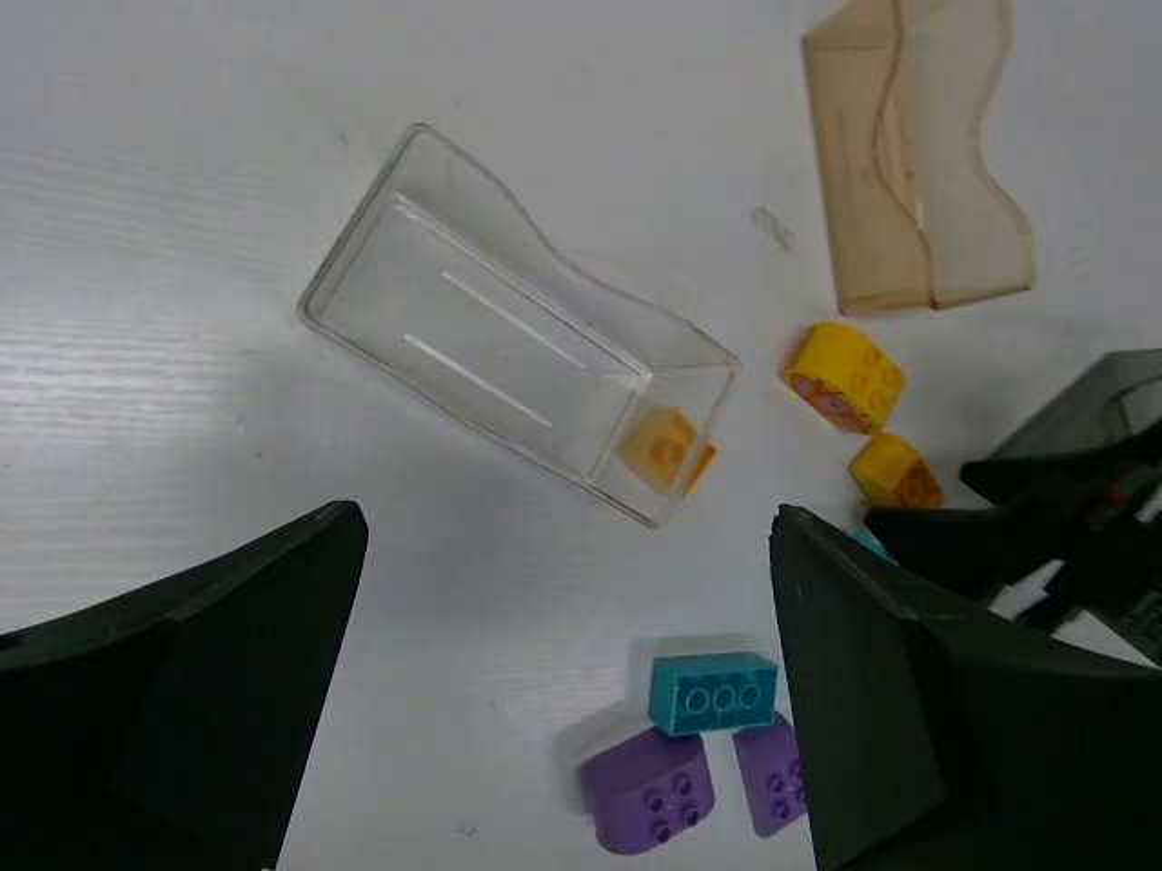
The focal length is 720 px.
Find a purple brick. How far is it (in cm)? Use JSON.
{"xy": [647, 788], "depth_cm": 32.4}
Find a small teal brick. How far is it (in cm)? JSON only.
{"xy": [719, 690], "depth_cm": 35.8}
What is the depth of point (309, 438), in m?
0.292
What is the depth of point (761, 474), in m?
0.387
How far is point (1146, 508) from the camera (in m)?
0.290
